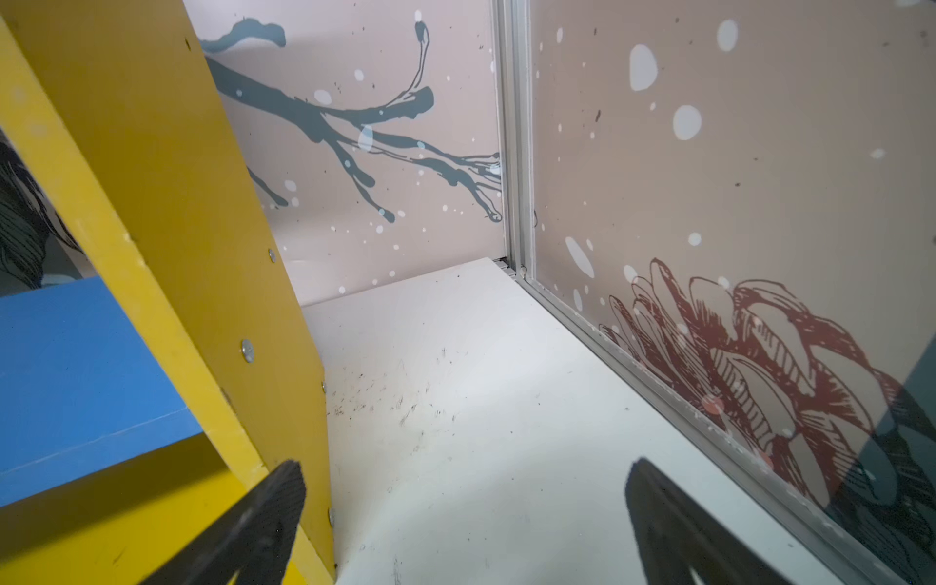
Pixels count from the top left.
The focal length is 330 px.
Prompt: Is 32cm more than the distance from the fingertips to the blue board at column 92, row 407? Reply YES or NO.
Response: YES

